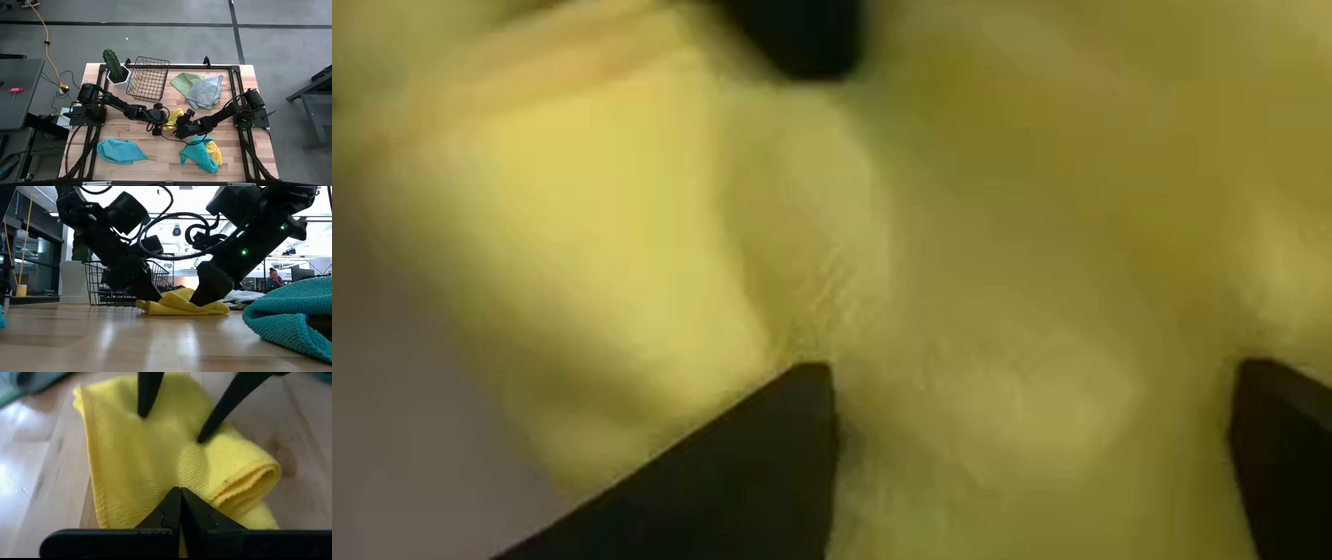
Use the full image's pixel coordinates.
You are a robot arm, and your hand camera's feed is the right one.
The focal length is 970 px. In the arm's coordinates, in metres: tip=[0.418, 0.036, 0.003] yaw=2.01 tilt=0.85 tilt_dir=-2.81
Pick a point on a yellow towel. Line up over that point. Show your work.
Yellow towel: pixel (1115, 266)
Going straight down, the gripper lands at: (1040, 402)
Offset right in the picture: about 0.008 m
Offset up in the picture: about 0.015 m
Picture right, in the arm's axes = (cos(yaw), sin(yaw)) = (cos(2.01), sin(2.01)) = (-0.425, 0.905)
Picture up, in the arm's axes = (-sin(yaw), cos(yaw)) = (-0.905, -0.425)
Move = offset right * picture right + offset up * picture up = 0.008 * (-0.425, 0.905) + 0.015 * (-0.905, -0.425) = (-0.017, 0.001) m
New position = tip + move = (0.418, 0.036) + (-0.017, 0.001) = (0.401, 0.037) m
Distance to move = sqrt((-0.017)^2 + 0.001^2) = 0.017 m
Lined up before the move (within 0.02 m)? 0.017 < 0.02, so yes
